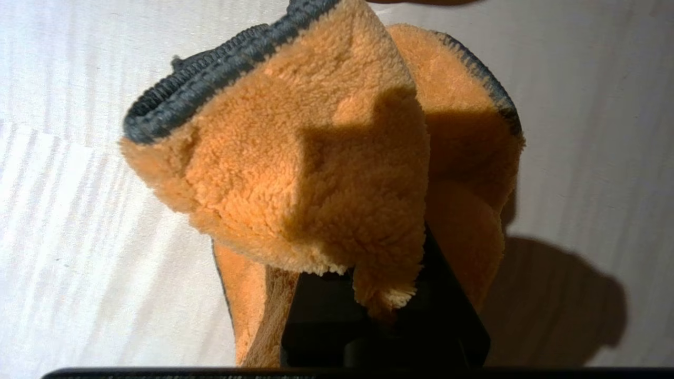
distance camera to the surface at (73, 141)	174mm
distance camera to the surface at (188, 326)	179mm
distance camera to the tabletop at (79, 210)	177mm
distance camera to the surface at (568, 66)	154mm
distance camera to the surface at (193, 343)	180mm
distance camera to the surface at (510, 245)	165mm
the surface at (41, 206) depth estimate	178mm
distance from camera to the surface at (589, 312)	165mm
